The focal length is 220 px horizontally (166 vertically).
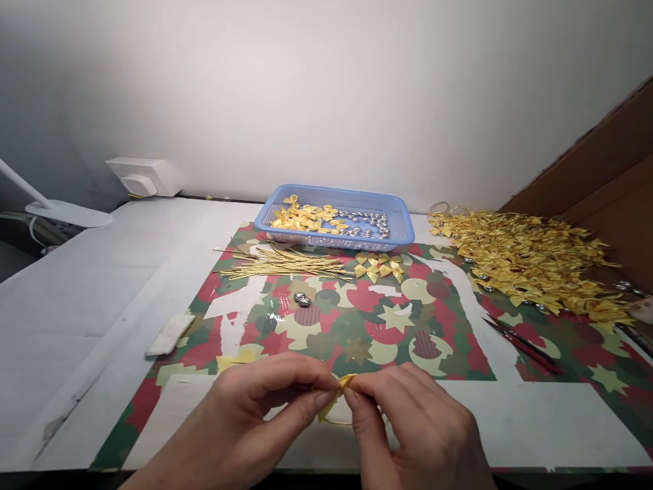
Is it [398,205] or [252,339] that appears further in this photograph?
[398,205]

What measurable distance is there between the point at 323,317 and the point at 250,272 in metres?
0.14

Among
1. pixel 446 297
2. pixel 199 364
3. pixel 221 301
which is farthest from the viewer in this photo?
pixel 446 297

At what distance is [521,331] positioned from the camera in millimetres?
298

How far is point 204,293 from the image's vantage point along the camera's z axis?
0.31m

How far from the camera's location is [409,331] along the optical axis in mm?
288

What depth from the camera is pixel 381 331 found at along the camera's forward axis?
28.5cm

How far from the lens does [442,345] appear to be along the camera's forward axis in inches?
10.82

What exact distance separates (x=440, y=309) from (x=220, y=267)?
1.132 ft

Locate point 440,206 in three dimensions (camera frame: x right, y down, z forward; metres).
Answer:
(0.273, -0.121, 0.506)

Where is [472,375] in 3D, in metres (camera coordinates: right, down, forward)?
(0.173, 0.205, 0.250)

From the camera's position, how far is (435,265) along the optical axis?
0.39 m

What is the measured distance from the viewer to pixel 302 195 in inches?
18.81

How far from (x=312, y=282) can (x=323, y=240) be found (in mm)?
104

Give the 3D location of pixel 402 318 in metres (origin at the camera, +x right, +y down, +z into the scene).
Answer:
(0.107, 0.137, 0.302)

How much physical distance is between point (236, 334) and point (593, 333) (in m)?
0.51

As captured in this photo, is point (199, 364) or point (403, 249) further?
point (403, 249)

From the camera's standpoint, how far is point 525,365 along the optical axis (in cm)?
26.1

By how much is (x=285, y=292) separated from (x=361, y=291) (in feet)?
0.37

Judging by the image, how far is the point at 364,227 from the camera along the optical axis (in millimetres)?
451

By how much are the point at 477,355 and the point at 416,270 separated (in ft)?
0.55

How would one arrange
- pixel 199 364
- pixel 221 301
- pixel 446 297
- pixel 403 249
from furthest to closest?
pixel 403 249, pixel 446 297, pixel 221 301, pixel 199 364

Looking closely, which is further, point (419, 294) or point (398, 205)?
point (398, 205)
